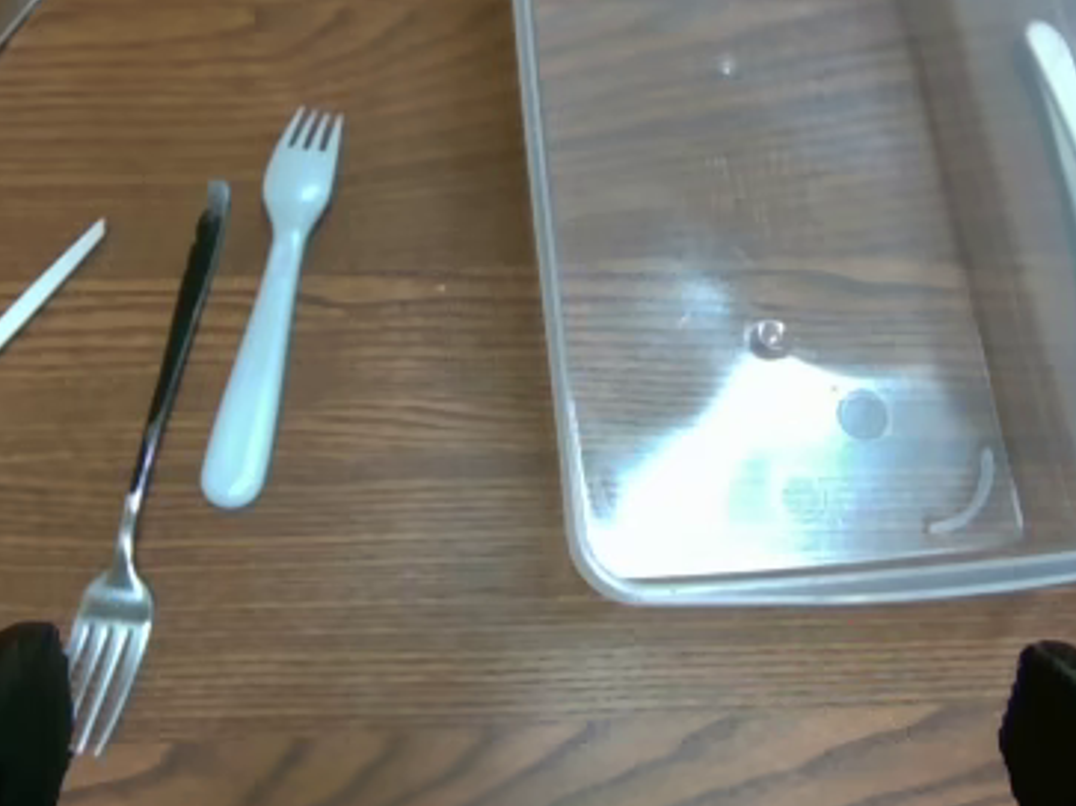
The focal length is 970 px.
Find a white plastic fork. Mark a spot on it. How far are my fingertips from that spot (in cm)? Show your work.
Where the fingertips would meet: at (532, 672), depth: about 9.5 cm
White plastic fork: at (297, 182), depth: about 36.4 cm
Ahead = object depth - fingertip depth = 36.4 - 9.5 = 26.9 cm
Right of the fingertips: about -9.1 cm
Down from the fingertips: about -9.0 cm
Distance = sqrt(ahead^2 + right^2 + down^2) = sqrt(26.9^2 + (-9.1)^2 + (-9.0)^2) = 29.8 cm
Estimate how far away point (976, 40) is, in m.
0.38
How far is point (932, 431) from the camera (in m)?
0.35
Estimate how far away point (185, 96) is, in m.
0.38
